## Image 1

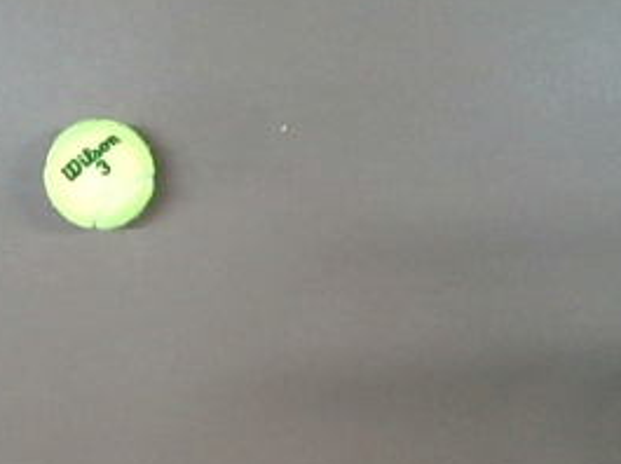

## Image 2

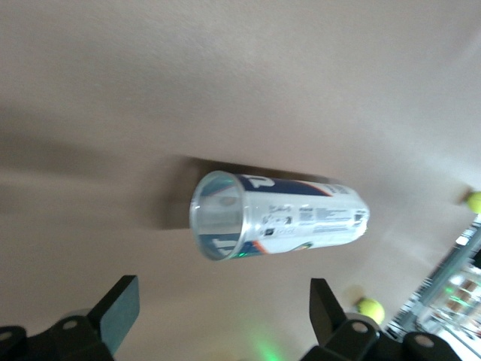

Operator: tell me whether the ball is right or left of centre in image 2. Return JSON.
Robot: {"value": "right"}
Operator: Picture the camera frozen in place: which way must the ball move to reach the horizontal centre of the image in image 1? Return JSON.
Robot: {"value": "right"}
